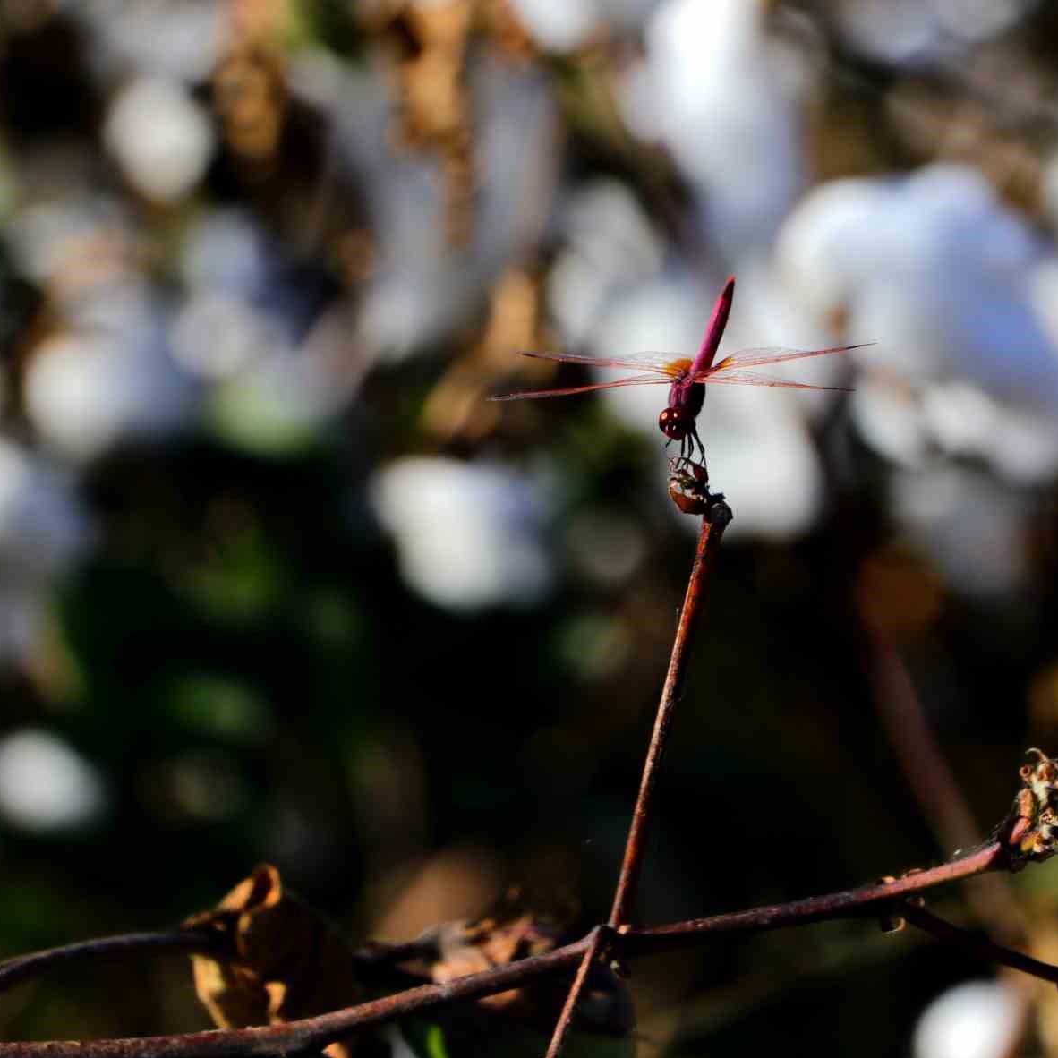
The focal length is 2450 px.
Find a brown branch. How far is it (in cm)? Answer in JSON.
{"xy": [667, 705], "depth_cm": 33.3}
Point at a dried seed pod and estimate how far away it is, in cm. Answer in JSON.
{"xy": [1044, 811], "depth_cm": 34.4}
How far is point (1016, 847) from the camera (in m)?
0.34
